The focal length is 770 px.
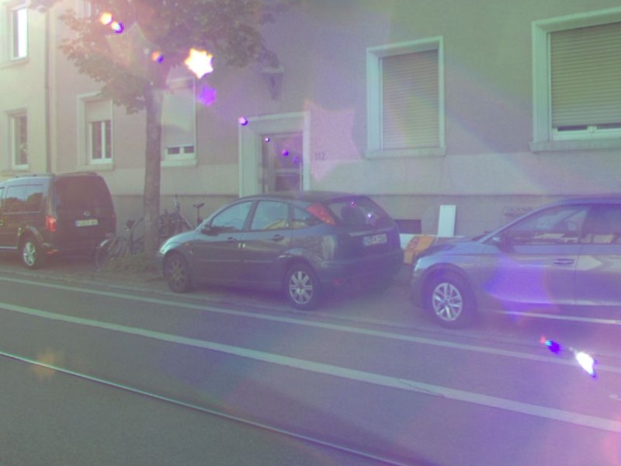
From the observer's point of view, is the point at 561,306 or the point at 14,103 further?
the point at 14,103

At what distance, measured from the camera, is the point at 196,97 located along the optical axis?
56.7 ft

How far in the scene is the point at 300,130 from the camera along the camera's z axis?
15324mm

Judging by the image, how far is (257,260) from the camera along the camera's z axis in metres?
10.5

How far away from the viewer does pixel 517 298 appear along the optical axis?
7.99m

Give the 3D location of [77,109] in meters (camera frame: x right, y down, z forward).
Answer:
(-6.22, -3.22, 20.62)

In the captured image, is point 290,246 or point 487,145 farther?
point 487,145

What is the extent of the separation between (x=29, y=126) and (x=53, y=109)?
1.45 m

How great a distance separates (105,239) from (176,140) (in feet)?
16.1

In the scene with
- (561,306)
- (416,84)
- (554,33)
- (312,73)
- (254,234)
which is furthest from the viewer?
(312,73)

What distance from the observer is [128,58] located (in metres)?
14.8

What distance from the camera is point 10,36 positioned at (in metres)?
23.4

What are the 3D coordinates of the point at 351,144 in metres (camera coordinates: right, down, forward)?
(0.76, -1.62, 14.33)

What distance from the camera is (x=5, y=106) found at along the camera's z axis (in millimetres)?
23367

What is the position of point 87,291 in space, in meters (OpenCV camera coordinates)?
(-3.66, 0.92, 12.87)

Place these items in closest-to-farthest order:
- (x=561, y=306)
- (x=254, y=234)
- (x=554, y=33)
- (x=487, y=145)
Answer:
(x=561, y=306) → (x=254, y=234) → (x=554, y=33) → (x=487, y=145)

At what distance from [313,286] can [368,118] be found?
5.03 m

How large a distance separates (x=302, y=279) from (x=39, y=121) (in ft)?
47.8

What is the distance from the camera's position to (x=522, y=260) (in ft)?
26.1

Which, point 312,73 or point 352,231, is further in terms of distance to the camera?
point 312,73

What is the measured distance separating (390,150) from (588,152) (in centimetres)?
376

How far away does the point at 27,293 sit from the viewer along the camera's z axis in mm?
12523

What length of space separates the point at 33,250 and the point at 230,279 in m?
5.92
